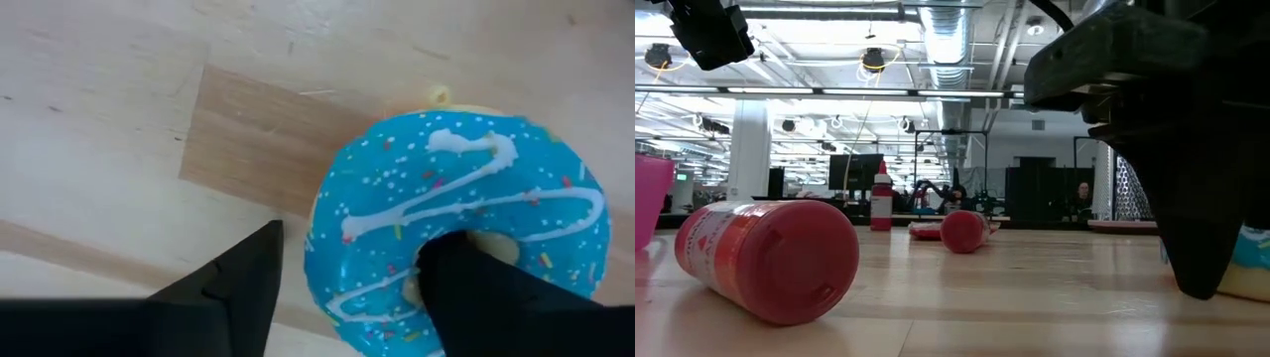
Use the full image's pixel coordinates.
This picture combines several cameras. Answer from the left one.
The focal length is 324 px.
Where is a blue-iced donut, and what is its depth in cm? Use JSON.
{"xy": [456, 199], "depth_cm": 7.6}
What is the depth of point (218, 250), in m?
0.113
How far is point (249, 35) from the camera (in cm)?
9.4
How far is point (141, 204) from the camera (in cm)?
10.7
